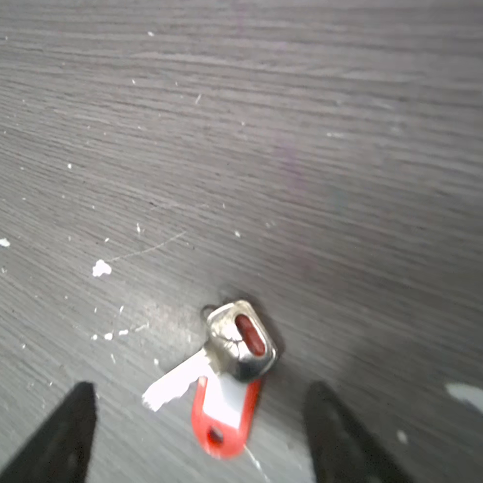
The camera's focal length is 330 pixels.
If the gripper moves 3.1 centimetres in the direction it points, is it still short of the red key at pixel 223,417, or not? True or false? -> False
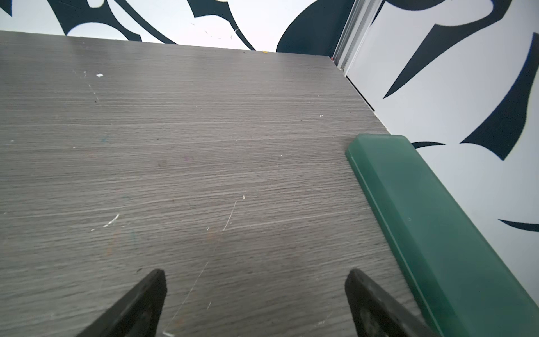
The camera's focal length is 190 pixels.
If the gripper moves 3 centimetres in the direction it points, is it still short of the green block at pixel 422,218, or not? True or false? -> True
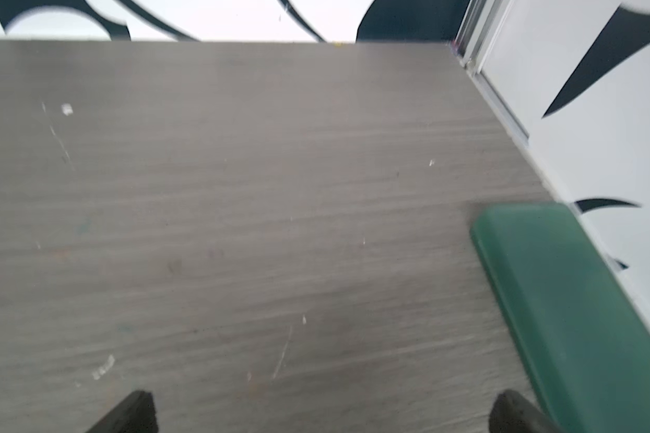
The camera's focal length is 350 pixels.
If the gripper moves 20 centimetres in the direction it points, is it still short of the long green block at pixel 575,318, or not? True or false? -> False
